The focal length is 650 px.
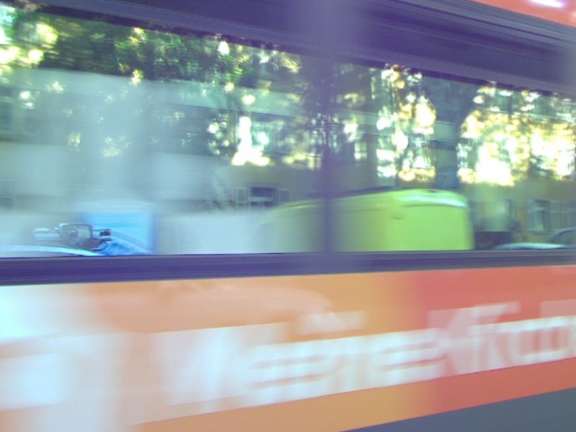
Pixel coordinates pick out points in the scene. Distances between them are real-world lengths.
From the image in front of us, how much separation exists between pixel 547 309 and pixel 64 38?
2.80m

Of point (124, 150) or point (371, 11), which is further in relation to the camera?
point (371, 11)

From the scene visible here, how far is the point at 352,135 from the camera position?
288 centimetres

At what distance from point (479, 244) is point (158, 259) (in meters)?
1.73

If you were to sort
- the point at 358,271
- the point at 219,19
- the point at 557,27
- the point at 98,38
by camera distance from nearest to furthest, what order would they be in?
the point at 98,38 → the point at 219,19 → the point at 358,271 → the point at 557,27

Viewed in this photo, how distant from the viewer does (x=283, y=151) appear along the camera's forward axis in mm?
2779

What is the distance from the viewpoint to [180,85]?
2.43m

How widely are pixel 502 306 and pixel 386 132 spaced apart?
1141mm

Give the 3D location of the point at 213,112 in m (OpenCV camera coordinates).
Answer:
(-0.30, -0.39, 2.55)

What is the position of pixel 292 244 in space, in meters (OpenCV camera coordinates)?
(0.02, 0.11, 2.70)

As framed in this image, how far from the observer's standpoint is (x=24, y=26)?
213 cm

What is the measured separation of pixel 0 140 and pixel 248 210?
947 millimetres

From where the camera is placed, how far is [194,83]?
8.14 ft

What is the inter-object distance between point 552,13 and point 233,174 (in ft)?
7.28

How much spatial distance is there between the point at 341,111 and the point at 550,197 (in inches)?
99.9

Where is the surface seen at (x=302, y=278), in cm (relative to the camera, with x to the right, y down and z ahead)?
(5, 25, 271)

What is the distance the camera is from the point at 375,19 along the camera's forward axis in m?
3.00

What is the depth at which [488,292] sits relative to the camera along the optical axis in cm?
335

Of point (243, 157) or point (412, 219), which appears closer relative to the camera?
point (243, 157)

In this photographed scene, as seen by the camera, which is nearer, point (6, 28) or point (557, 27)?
point (6, 28)

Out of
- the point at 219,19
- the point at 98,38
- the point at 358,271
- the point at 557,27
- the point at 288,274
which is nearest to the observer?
the point at 98,38

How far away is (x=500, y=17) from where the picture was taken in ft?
11.1

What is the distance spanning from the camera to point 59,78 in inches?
83.9
